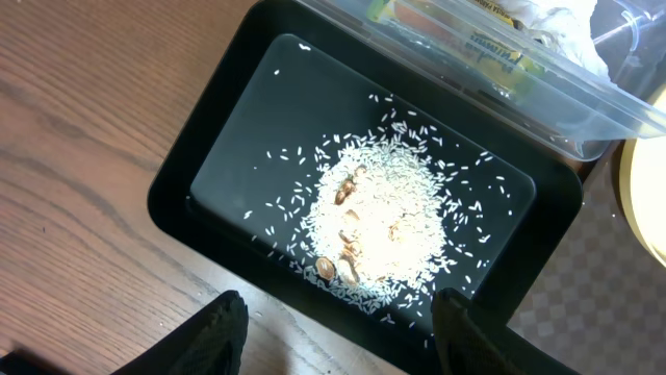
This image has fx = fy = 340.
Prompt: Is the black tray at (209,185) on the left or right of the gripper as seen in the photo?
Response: left

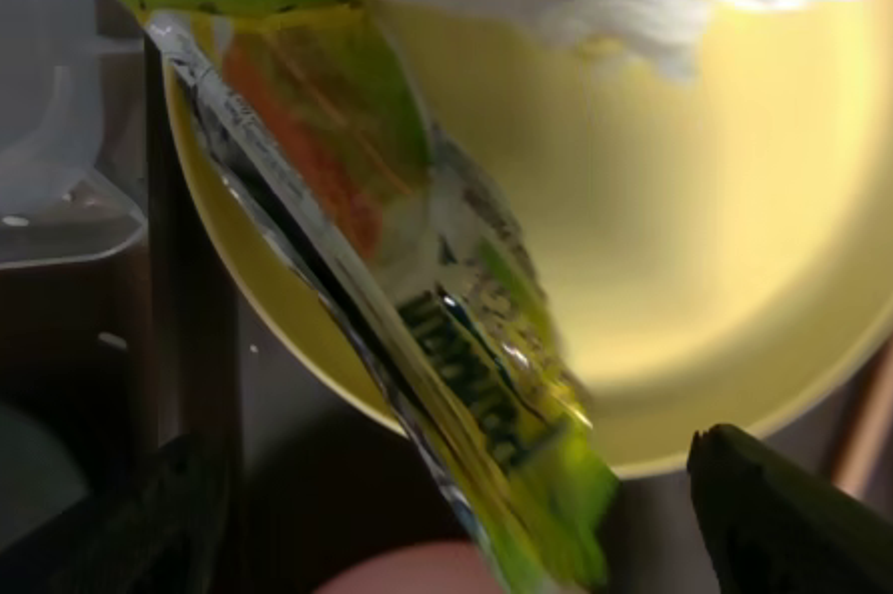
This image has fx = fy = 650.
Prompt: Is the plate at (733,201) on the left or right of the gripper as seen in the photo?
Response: right

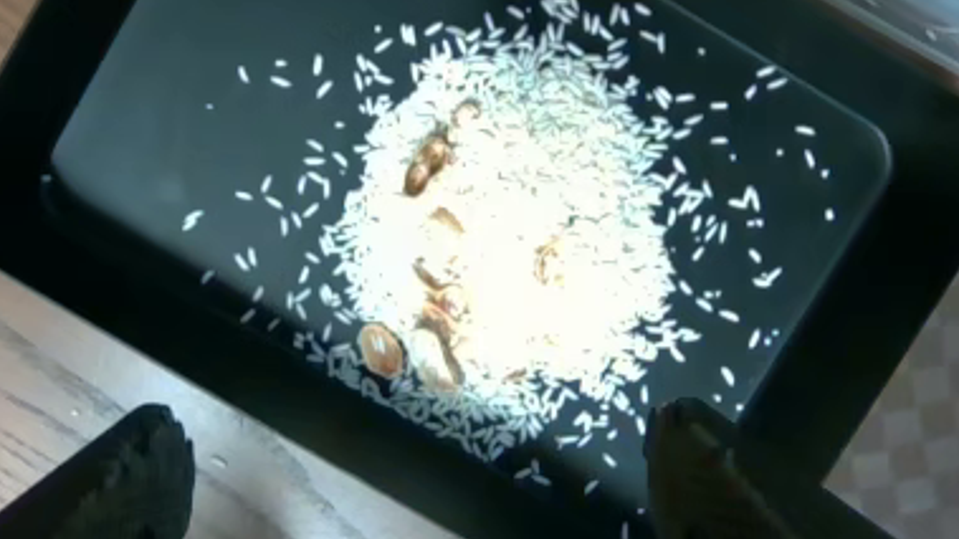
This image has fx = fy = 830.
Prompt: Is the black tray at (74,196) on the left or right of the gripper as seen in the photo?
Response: left

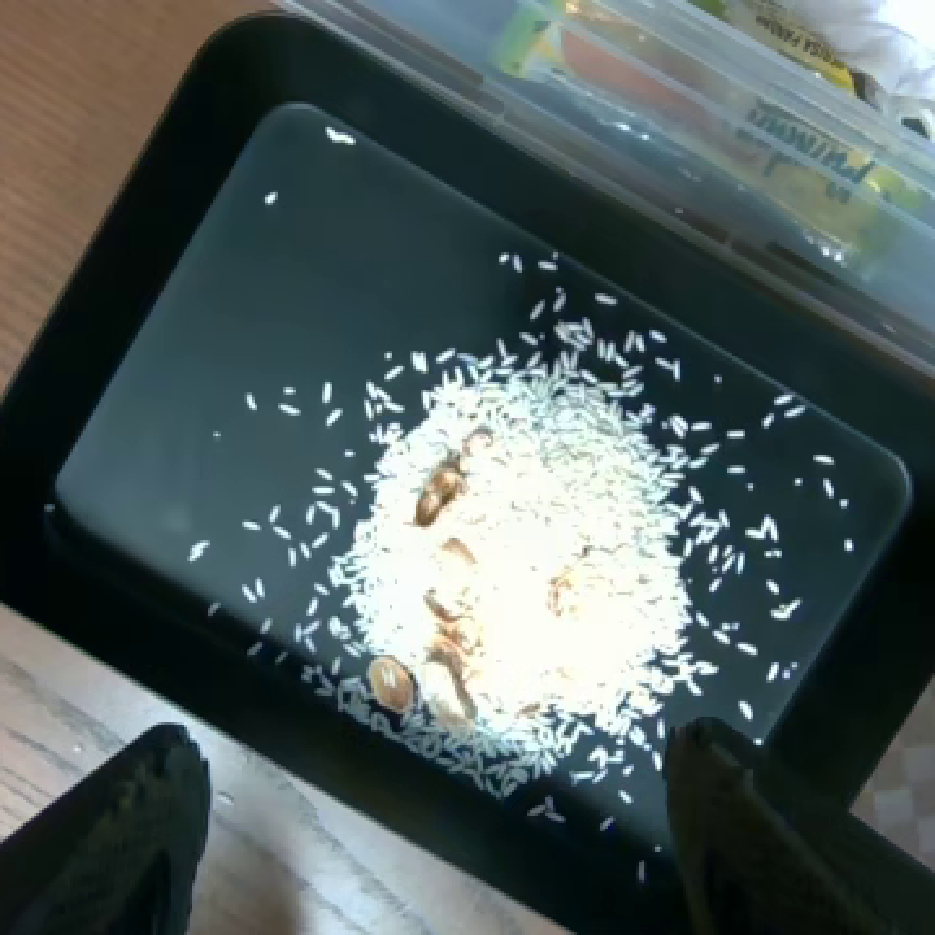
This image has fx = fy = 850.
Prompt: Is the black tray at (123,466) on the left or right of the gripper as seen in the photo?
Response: left

